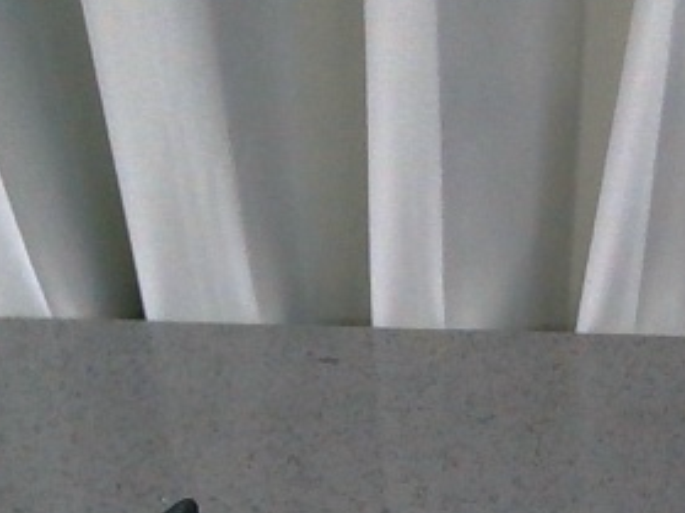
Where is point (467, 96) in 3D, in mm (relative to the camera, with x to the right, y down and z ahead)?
(72, -90, 560)

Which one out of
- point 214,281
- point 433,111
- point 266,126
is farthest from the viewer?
point 214,281

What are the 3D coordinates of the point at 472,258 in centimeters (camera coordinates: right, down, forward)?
(8.3, 0.2, 61.8)

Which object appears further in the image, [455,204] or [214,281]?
[214,281]

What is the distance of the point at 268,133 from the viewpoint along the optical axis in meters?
0.614

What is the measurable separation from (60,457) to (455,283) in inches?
9.90

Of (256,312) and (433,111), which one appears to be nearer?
(433,111)

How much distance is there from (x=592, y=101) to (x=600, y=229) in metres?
0.078

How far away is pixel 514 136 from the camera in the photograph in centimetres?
58.3

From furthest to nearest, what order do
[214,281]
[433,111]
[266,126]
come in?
[214,281] → [266,126] → [433,111]

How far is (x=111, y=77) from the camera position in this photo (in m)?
0.589

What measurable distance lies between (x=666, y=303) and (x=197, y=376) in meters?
0.299

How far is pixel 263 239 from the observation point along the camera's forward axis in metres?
0.641

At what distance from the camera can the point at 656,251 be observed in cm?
58.5

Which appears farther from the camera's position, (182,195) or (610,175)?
(182,195)

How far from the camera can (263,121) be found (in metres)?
0.608

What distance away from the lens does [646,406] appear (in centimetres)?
55.8

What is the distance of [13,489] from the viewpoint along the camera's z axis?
1.767ft

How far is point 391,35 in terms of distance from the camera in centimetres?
54.4

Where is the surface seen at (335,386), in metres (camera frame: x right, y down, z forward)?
(-0.004, 0.079, 0.601)

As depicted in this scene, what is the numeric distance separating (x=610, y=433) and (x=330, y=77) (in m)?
0.267

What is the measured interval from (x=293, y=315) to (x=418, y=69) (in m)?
0.211

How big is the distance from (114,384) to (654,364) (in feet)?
1.096
